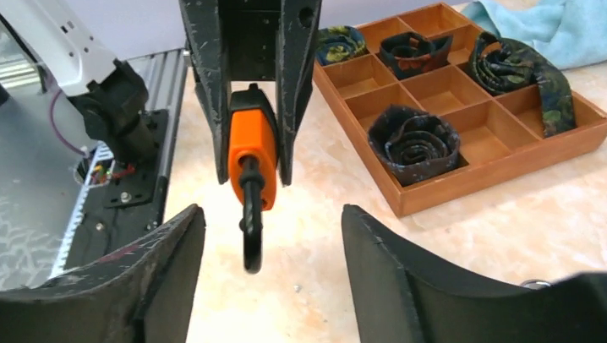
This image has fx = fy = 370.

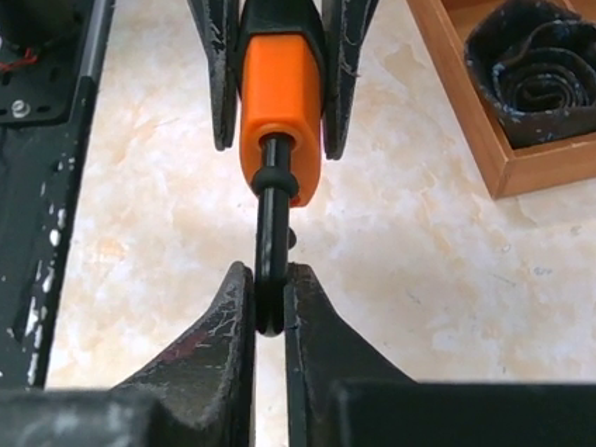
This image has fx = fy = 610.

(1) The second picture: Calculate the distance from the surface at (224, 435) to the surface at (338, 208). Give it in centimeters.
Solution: 37.4 cm
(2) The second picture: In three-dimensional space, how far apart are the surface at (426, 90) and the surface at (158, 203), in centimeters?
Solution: 21.5 cm
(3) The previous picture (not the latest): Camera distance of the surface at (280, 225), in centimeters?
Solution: 44.5 cm
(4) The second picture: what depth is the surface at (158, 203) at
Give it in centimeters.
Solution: 43.2 cm
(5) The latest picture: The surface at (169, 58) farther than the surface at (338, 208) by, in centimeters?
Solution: 7.9 cm
